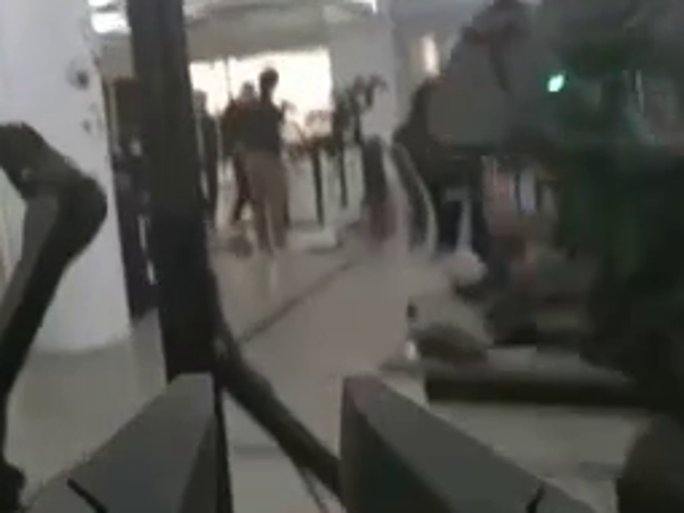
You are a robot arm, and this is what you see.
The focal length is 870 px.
Relative to the camera, the point at [148, 449] sits at a depth of 8cm.
The vector from the point at [97, 63] to the point at [269, 286] has a length of 147cm.
The distance from the camera to the point at [22, 41] comes out to 417cm.
Seen from the camera, the point at [97, 63] lies further off than the point at [556, 41] by about 396cm.
Between the point at [307, 286] and the point at [333, 487], the one that comes first in depth is the point at [333, 487].
Along the camera's viewing axis, the point at [269, 286] is 438cm out.
The distance of the point at [556, 41] from the point at [333, 487] is about 38cm.
